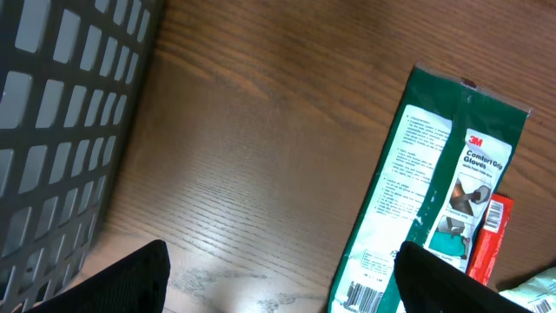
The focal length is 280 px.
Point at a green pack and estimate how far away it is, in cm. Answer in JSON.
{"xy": [454, 134], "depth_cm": 29.1}
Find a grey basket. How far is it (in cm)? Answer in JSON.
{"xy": [76, 43], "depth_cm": 15.2}
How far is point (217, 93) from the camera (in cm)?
28.9
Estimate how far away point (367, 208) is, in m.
0.299
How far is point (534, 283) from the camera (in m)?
0.313
